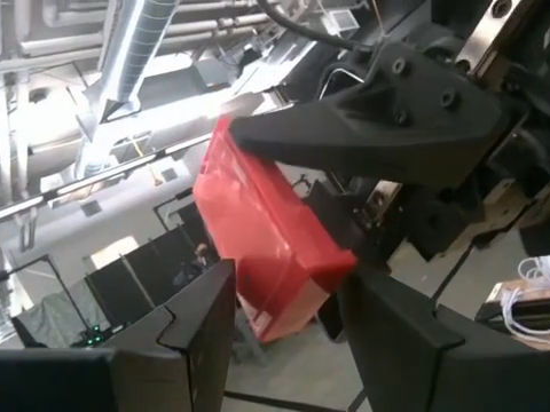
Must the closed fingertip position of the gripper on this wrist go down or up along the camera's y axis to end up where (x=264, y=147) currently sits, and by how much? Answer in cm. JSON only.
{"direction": "up", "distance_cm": 3.7}

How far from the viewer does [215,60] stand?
4066 millimetres

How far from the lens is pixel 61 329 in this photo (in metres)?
3.324

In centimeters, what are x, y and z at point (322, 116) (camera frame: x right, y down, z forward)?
(1.5, -2.9, 12.0)

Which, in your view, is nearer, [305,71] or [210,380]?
[210,380]

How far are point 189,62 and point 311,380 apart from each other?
11.017 feet

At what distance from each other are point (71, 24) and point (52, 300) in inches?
96.41

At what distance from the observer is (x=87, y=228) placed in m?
3.897

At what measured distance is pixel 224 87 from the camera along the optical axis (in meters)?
4.135

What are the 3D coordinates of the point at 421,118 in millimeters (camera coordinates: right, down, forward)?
(53, -32, 137)

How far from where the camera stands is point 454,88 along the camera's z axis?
0.127 meters

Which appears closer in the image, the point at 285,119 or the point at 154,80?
the point at 285,119

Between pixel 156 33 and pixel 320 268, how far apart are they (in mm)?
3005

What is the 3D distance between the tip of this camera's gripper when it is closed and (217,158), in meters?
0.042

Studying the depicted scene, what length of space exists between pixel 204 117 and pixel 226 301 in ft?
15.608

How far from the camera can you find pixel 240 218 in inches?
4.25

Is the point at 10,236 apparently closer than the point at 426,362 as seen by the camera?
No

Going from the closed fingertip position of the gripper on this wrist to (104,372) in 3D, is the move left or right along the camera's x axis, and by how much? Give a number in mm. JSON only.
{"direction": "left", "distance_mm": 20}

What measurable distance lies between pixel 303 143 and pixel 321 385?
2.988 m

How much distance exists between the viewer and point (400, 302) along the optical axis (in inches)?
3.00

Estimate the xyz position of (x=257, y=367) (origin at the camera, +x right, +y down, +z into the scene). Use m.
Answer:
(-0.179, 1.584, 3.594)

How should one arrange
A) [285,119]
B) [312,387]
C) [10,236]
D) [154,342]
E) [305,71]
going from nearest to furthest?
[154,342] → [285,119] → [312,387] → [10,236] → [305,71]

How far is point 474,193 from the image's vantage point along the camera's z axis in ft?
0.497

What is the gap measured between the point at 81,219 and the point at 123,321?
1.237 m

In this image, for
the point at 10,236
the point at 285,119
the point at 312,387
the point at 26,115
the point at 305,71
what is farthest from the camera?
the point at 305,71

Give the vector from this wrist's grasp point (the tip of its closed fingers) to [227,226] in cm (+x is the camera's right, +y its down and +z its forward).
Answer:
(-1.9, -1.4, 0.3)

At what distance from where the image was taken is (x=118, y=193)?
4129 mm
